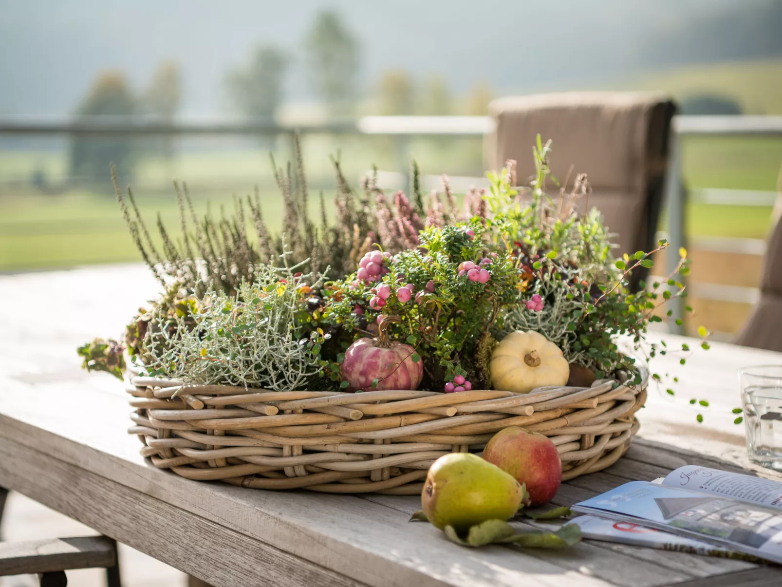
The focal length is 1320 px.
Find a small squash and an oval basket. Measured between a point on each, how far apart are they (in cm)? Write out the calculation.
Small squash: pixel (527, 363), depth ~ 125.4 cm
Oval basket: pixel (366, 433), depth ~ 117.8 cm
Gap in the image plane ~ 16.2 cm
Depth gap = 125.4 - 117.8 = 7.6 cm
Distance = sqrt(gap in the image plane**2 + depth gap**2) = sqrt(16.2**2 + 7.6**2) = 17.9 cm
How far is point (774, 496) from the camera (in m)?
1.153
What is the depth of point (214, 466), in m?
1.228
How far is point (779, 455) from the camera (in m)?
1.316
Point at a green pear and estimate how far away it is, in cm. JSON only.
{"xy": [468, 492], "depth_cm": 107.4}
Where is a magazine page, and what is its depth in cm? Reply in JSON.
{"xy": [644, 537], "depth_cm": 107.9}
